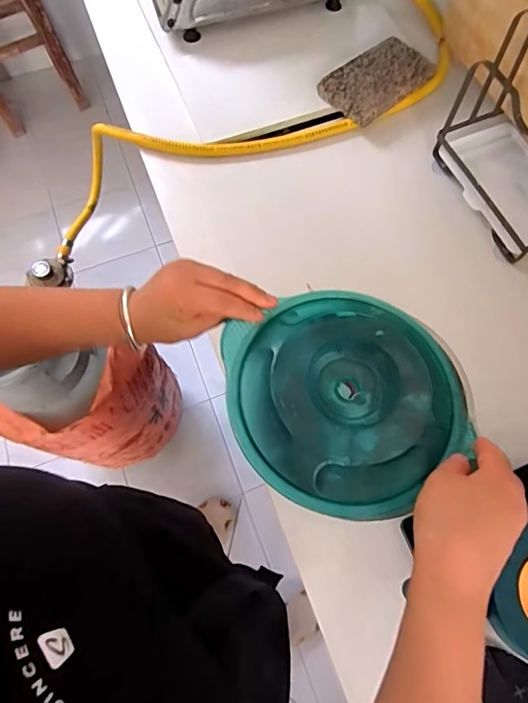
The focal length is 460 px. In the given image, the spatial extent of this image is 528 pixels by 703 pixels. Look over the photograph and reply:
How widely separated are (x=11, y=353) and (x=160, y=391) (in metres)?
0.668

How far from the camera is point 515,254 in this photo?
630 mm

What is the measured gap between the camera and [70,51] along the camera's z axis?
1.921m

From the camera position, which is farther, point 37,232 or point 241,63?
point 37,232

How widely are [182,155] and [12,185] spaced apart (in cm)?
136.8

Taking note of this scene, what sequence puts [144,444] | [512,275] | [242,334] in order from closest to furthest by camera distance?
[242,334]
[512,275]
[144,444]

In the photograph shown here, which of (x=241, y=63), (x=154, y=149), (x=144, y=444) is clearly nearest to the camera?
(x=154, y=149)

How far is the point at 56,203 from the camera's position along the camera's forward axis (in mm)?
1774

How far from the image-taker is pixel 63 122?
189.2cm

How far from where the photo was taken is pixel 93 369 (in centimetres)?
93.3

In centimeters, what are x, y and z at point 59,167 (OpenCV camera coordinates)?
(-77.8, -71.0, 182.4)

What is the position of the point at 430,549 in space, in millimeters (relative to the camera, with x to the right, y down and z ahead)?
(106, 125, 284)

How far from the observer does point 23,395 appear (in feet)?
2.942

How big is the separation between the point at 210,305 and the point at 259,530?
1.069 meters

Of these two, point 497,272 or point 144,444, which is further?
point 144,444

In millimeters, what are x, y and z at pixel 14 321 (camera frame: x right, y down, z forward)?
(-218, -27, 422)

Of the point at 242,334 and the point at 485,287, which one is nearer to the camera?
the point at 242,334

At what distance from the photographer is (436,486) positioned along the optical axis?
30.8 cm

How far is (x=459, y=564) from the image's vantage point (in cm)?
27.3

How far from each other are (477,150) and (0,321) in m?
0.705

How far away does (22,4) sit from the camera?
5.169ft

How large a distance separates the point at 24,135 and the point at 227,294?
1.876 metres

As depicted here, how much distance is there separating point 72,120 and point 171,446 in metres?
1.394
